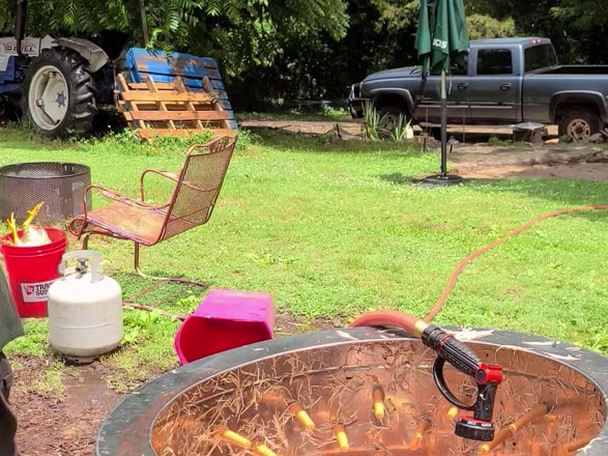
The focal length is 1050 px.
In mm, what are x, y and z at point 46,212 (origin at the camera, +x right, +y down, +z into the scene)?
(-1828, -101, 7748)

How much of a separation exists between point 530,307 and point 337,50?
2112cm

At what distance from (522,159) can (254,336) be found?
10851 mm

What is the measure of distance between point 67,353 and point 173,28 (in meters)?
9.61

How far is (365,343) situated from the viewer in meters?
2.34

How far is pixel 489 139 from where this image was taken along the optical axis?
17847 mm

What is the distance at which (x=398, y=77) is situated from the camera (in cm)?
1824

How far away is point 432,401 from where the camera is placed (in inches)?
95.3

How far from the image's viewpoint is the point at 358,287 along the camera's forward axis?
6.63m

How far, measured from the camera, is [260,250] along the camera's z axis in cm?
790

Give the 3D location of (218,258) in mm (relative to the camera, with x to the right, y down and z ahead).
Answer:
(-607, 221, 7610)

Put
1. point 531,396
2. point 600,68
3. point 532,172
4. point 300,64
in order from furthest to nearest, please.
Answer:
point 300,64 > point 600,68 > point 532,172 > point 531,396

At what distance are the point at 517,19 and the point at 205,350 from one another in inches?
1013

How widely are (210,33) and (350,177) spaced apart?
4.63m

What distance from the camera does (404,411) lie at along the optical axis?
8.00 ft

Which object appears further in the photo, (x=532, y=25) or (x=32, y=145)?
(x=532, y=25)

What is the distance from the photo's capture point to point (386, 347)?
7.69 ft

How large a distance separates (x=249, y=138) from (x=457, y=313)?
396 inches

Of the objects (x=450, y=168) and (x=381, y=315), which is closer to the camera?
(x=381, y=315)

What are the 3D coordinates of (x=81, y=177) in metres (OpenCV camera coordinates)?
(-1.62, -0.36, 7.92)

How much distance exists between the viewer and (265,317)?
12.8ft

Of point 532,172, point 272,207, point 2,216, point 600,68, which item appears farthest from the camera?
point 600,68
